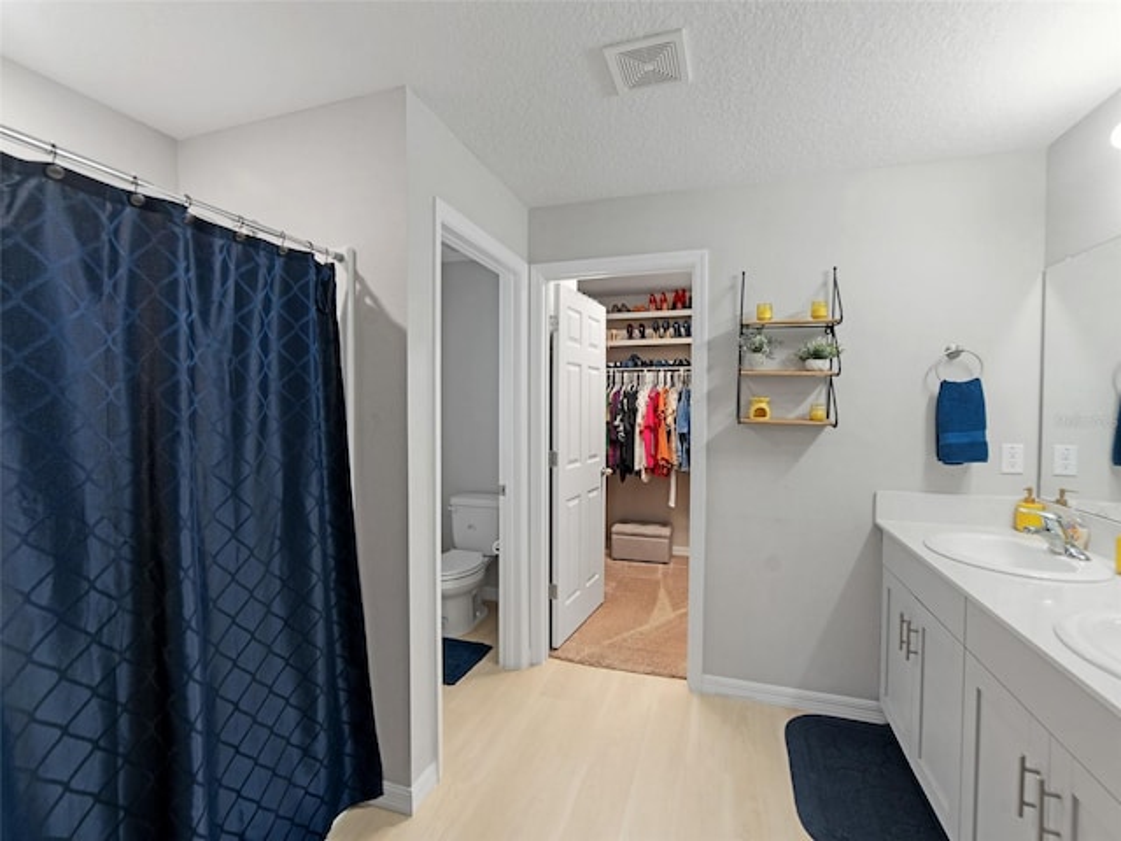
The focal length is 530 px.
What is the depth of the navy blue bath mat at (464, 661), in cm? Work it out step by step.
Edges: (442, 648), (492, 648)
Actual span ≈ 27.8 cm
Span in the image = 492 − 442 = 50 px
Depth = focal length × actual span ÷ span in the image = 530 × 27.8 ÷ 50 = 294.7 cm
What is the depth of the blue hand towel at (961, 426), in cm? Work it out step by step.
Edges: (958, 381), (962, 465)
Actual span ≈ 33.4 cm
Span in the image = √((962 − 958)² + (465 − 381)²) = 84 px
Depth = focal length × actual span ÷ span in the image = 530 × 33.4 ÷ 84 = 210.7 cm
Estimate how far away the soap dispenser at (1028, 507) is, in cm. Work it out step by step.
Edges: (1028, 487), (1028, 531)
Actual span ≈ 17.5 cm
Span in the image = 531 − 487 = 44 px
Depth = focal length × actual span ÷ span in the image = 530 × 17.5 ÷ 44 = 210.8 cm
